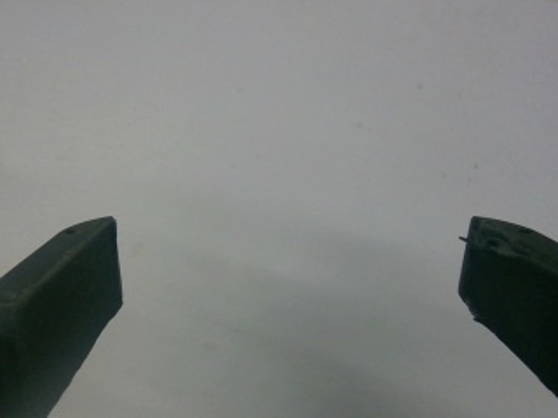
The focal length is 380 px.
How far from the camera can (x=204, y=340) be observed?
0.150 meters

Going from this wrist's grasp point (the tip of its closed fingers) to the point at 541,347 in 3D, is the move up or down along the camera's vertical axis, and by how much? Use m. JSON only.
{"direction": "down", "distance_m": 0.020}

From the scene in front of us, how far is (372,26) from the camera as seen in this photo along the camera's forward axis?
267mm

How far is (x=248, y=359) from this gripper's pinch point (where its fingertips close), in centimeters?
6.3

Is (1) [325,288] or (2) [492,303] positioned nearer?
(2) [492,303]

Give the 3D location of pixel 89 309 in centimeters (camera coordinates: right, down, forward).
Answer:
(-4.0, 2.1, 7.7)

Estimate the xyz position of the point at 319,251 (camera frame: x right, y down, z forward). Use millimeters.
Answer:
(18, 19, 171)

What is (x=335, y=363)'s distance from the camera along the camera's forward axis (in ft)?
0.476

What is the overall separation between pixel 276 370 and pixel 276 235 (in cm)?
5.8

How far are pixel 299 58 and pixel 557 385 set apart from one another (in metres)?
0.222

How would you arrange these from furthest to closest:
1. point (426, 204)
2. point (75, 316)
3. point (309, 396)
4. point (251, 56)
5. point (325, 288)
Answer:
point (251, 56), point (426, 204), point (325, 288), point (309, 396), point (75, 316)

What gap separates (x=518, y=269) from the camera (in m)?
0.078

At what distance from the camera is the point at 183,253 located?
0.171 meters

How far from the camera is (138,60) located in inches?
9.88

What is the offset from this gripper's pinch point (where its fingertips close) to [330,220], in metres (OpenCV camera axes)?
(0.023, -0.001, 0.068)

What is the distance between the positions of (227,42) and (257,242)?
0.520 feet

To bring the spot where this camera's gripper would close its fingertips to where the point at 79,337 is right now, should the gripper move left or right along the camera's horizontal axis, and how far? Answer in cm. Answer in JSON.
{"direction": "left", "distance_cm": 4.1}

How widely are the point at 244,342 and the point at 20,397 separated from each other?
0.097 m

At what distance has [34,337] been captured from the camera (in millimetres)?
61

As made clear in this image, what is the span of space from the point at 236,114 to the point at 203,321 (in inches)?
4.80

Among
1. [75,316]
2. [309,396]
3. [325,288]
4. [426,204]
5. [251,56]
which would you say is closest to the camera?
[75,316]

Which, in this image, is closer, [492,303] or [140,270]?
[492,303]

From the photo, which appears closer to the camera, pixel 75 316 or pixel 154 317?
pixel 75 316

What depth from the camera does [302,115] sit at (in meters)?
0.219

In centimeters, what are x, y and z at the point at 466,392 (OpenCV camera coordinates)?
(6.7, 6.6, 14.0)

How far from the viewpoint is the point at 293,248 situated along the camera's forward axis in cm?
17.3

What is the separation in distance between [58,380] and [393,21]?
286 millimetres
